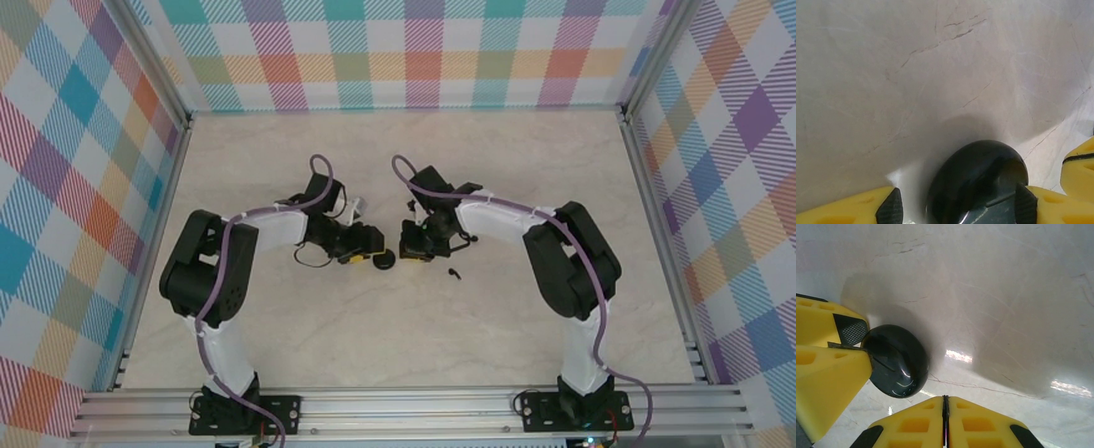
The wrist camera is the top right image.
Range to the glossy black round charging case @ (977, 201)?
About 94 millimeters
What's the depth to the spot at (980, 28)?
About 98 millimeters
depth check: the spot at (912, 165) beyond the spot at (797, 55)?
Yes
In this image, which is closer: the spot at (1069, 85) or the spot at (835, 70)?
The spot at (835, 70)
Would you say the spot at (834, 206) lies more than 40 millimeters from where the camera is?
Yes
